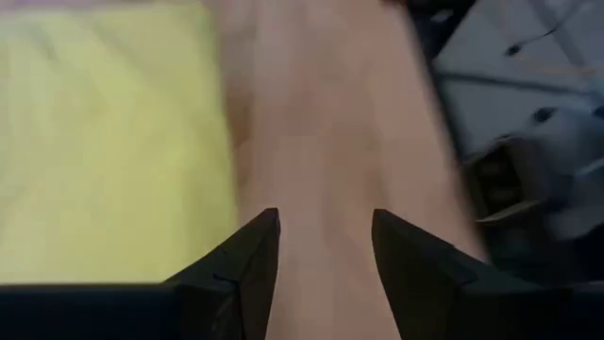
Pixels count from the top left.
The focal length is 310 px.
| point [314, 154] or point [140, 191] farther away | Point [314, 154] |
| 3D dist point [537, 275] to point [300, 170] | 15.5 centimeters |
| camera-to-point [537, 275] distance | 17.8 centimeters |
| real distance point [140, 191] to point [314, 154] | 10.9 centimeters |
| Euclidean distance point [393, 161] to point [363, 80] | 8.1 centimeters |
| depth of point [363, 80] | 25.9 centimeters |
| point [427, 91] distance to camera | 26.5 centimeters |
